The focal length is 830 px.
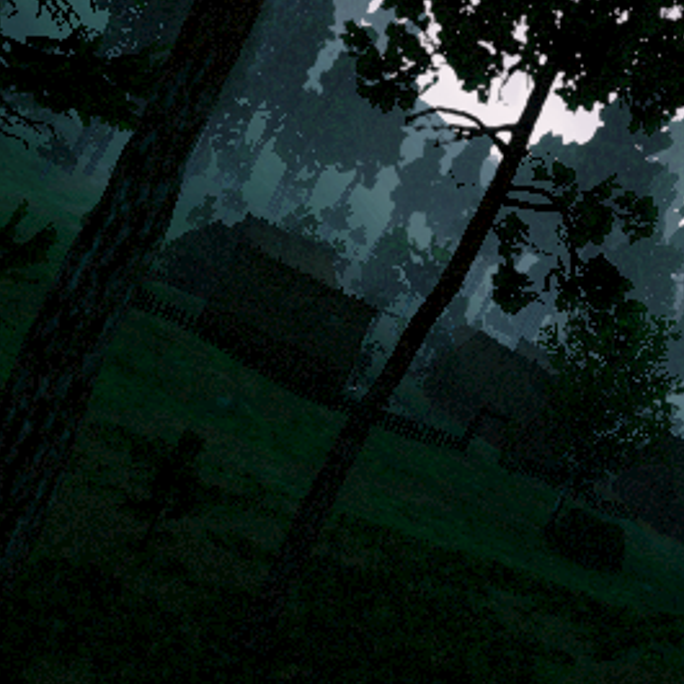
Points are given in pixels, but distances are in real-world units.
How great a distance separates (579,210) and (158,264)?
66.9 m

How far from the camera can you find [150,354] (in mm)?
49415

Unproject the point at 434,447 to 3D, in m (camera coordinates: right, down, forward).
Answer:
(7.23, 7.27, 63.38)

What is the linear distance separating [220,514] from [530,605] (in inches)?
474

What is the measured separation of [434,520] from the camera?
44.7m

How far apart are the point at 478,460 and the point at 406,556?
29911mm

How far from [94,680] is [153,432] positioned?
21171mm

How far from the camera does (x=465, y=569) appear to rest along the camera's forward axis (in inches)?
1404

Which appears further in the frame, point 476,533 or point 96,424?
point 476,533

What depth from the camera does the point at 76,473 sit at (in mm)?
31695

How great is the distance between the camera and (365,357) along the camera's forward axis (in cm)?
7404

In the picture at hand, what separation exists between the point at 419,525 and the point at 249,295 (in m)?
30.4

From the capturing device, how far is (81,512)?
93.2 ft

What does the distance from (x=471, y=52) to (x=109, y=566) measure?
17.3 metres

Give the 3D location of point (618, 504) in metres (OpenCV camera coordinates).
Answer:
(26.17, 14.61, 79.42)

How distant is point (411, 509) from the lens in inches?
1792

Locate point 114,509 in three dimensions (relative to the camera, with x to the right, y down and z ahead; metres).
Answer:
(-7.09, 5.04, 29.71)

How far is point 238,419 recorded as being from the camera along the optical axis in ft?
158

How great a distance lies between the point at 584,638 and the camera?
31.3 metres
